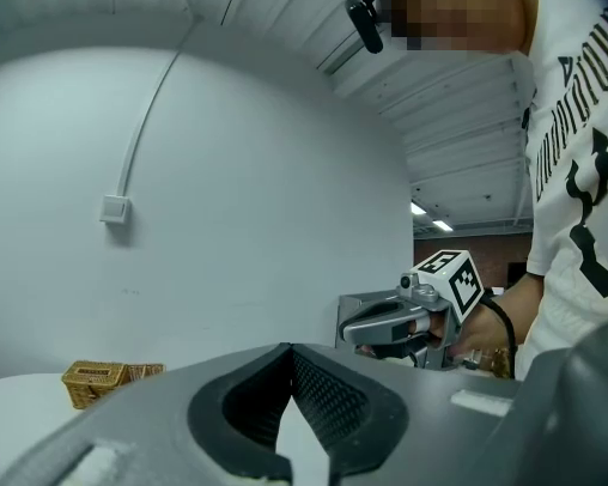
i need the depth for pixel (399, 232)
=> 145.3 cm
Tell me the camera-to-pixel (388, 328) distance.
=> 18.3 cm
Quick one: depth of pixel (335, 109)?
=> 112.8 cm
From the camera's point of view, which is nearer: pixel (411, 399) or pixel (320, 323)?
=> pixel (411, 399)
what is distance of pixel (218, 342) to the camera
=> 60.7 cm
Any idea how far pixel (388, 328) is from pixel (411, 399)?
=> 15.7 cm
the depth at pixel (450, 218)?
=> 427.5 cm
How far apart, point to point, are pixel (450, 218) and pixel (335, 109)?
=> 490.2 cm
